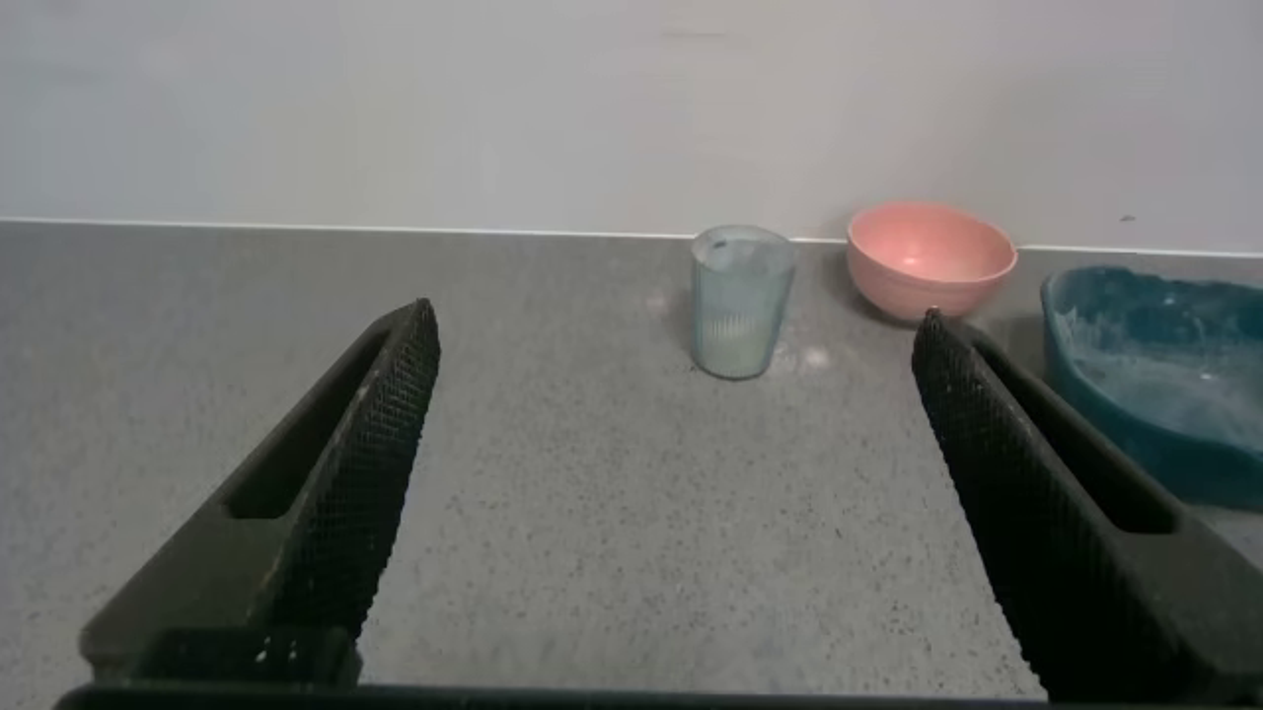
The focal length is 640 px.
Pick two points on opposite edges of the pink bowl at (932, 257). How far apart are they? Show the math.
Real size ≈ 14.3 cm
Edge pixels: (847, 261), (1015, 261)
Size in the image = 1015 − 847 = 168 px
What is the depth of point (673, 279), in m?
0.675
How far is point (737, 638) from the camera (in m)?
0.370
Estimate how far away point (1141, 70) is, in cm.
59.6
